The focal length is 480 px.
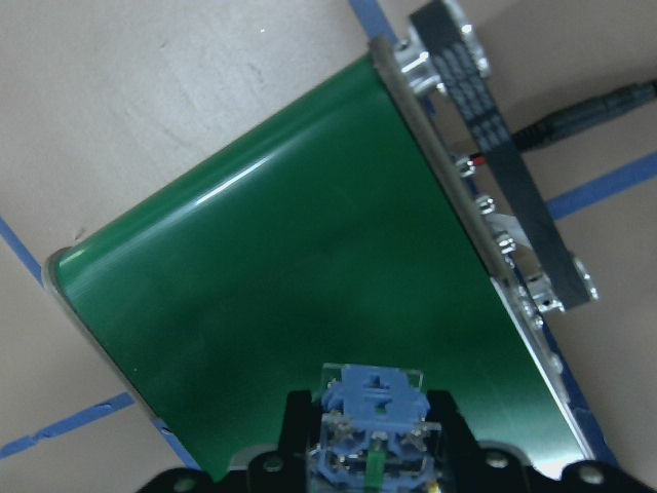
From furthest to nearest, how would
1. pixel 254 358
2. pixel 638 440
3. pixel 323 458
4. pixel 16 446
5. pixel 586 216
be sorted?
pixel 16 446 → pixel 638 440 → pixel 586 216 → pixel 254 358 → pixel 323 458

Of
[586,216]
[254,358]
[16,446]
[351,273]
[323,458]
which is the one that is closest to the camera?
[323,458]

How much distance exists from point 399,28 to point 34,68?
0.18 meters

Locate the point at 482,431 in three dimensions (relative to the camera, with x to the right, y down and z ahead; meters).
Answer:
(0.056, 0.067, 0.175)

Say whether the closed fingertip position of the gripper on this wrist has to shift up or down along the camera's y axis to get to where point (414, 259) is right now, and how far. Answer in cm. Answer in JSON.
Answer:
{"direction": "up", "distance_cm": 5.4}

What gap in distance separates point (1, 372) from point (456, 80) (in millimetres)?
353

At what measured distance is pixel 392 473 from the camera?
130 mm

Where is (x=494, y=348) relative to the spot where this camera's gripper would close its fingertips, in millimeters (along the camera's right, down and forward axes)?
(43, -24, 1)

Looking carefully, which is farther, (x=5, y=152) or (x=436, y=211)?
(x=5, y=152)

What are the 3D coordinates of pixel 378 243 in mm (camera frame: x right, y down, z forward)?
(15, -1, 155)

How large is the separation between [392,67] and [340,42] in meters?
0.08

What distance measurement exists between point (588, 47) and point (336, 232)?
125mm

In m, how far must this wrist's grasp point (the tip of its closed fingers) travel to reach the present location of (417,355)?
0.03

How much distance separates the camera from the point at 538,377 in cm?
16.3

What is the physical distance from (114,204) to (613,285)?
252 mm

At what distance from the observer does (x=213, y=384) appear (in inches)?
7.55

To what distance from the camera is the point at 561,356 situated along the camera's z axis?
23.4 cm

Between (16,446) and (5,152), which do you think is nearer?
(5,152)

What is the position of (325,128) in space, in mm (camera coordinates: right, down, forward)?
(-2, -36, 145)

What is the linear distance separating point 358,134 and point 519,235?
0.07m

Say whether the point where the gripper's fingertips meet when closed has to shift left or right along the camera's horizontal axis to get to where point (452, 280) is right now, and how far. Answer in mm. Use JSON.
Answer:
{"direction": "right", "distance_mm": 27}

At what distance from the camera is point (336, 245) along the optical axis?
0.16m

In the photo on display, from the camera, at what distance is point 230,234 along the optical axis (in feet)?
0.54

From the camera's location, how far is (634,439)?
0.24 meters

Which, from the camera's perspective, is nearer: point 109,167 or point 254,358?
point 254,358

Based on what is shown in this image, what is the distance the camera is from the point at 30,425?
34.4cm

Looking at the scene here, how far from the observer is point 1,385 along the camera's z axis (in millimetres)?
333
